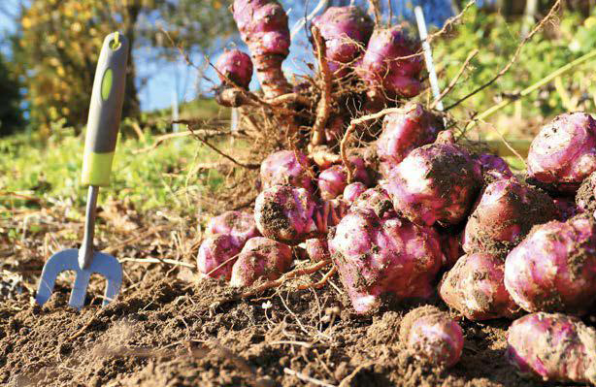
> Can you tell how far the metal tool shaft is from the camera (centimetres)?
71.7 cm
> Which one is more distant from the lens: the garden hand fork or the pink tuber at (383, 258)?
the garden hand fork
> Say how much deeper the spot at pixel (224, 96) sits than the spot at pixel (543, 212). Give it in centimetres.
20.8 cm
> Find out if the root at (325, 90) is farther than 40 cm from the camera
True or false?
true
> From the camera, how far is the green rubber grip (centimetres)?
69.1 cm
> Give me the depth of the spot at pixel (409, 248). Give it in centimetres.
55.7 cm
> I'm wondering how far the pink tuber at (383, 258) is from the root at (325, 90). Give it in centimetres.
21.4 cm
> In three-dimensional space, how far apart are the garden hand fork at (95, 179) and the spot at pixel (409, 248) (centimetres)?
31.6 cm
